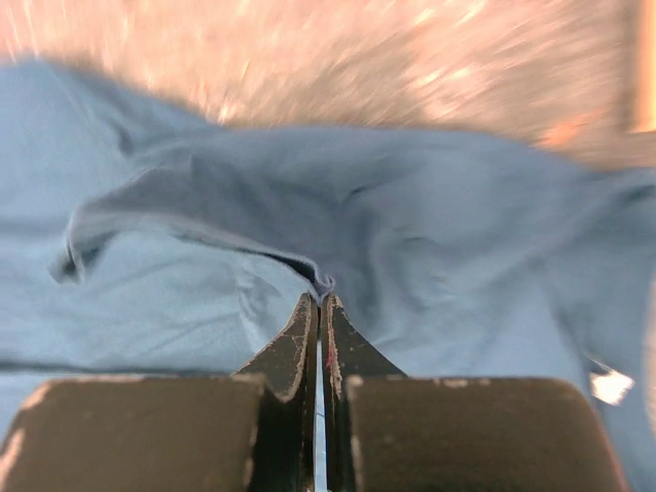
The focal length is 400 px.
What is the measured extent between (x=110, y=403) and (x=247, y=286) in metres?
0.24

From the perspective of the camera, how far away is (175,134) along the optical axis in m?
0.28

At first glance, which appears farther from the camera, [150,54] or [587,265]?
[150,54]

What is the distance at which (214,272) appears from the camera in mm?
278

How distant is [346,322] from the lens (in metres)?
0.11

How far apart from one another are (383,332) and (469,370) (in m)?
0.06

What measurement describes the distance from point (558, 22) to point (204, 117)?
0.719 feet

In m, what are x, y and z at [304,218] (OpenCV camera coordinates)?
(-0.014, -0.018, 0.261)

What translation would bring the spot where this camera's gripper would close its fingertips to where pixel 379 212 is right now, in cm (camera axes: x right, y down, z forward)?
(3.5, -4.2, 9.9)

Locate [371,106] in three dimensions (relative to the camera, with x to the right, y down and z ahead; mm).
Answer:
(28, -87, 245)

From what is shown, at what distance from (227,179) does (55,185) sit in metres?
0.14

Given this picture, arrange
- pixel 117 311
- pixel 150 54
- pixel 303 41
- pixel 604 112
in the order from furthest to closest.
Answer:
pixel 117 311 > pixel 150 54 > pixel 303 41 > pixel 604 112

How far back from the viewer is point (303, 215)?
0.26 meters

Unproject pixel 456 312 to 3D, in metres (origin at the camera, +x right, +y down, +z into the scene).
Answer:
(0.080, 0.040, 0.245)

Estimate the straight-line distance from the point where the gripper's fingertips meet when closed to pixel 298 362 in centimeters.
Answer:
6.4

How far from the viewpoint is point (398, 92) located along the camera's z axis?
0.791 ft

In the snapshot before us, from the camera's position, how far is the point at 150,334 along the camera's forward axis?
29.8 centimetres

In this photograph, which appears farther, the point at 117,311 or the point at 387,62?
the point at 117,311

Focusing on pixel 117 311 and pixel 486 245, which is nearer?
pixel 486 245

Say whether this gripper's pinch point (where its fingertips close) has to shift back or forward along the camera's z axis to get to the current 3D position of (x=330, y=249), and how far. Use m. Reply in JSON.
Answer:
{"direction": "forward", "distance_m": 0.110}

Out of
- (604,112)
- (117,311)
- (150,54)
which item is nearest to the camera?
(604,112)

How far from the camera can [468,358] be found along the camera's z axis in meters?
0.24

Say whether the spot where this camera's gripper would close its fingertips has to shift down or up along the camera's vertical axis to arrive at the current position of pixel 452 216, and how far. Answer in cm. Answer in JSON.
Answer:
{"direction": "up", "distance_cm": 3.8}

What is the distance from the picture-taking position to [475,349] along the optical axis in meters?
0.24

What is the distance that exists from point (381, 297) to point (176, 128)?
0.18m

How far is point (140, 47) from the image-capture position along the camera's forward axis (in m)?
0.27

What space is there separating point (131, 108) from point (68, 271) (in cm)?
13.3
